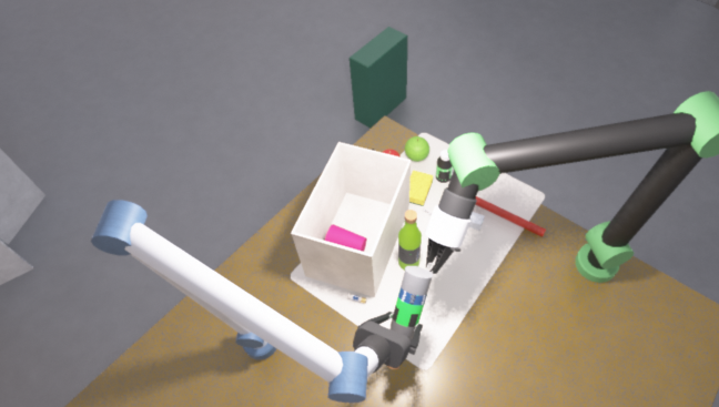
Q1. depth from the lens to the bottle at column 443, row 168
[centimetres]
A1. Roughly 147 centimetres.

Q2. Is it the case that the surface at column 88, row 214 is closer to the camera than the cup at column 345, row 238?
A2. No.

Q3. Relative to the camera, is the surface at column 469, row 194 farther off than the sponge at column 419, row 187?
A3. No.

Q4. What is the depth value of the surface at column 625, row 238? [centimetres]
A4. Roughly 117 centimetres.

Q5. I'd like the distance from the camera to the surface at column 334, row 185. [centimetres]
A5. Roughly 140 centimetres.

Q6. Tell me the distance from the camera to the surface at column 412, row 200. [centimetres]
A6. Roughly 148 centimetres.

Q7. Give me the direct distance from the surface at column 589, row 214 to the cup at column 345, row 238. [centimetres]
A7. Roughly 154 centimetres.

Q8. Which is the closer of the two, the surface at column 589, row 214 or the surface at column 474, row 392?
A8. The surface at column 474, row 392.

